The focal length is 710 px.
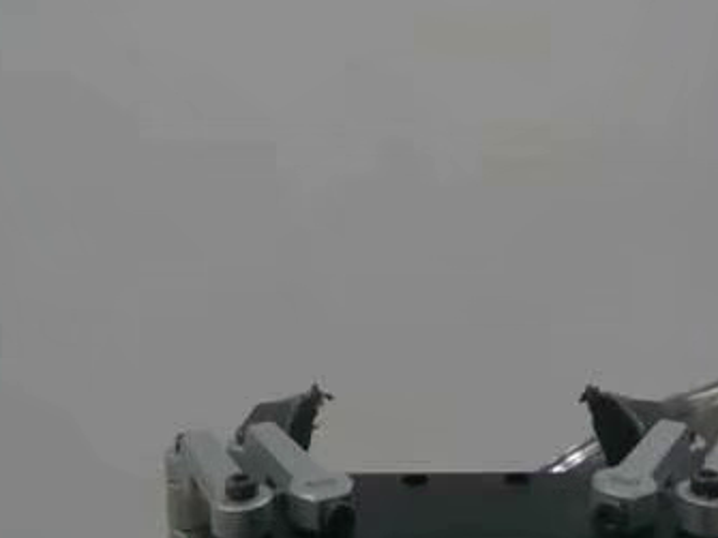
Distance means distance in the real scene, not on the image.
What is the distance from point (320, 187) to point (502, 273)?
22.2 cm

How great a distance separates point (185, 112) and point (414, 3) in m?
0.289

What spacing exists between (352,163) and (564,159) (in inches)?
9.81

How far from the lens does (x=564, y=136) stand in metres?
0.812

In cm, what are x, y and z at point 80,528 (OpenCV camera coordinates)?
(-26.7, 24.9, 70.8)

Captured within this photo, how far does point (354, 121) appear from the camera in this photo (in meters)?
0.785

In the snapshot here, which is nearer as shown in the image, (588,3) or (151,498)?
(151,498)

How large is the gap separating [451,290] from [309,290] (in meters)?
0.154

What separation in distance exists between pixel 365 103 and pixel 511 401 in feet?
1.197

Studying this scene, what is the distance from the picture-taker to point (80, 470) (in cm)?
71.5

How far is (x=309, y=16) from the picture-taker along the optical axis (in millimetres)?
792

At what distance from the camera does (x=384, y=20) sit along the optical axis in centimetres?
80.2

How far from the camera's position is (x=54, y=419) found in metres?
0.719

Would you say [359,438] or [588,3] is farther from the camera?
[588,3]

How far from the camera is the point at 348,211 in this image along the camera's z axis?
0.772 metres

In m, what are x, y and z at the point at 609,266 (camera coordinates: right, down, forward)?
(0.290, -0.002, 0.796)

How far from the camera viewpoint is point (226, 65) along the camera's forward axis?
2.542 feet

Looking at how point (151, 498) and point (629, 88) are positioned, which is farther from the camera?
point (629, 88)

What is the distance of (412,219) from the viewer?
0.779 meters

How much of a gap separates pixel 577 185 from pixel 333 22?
1.103ft

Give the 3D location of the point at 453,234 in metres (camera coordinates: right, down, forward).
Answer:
(0.106, -0.038, 0.781)
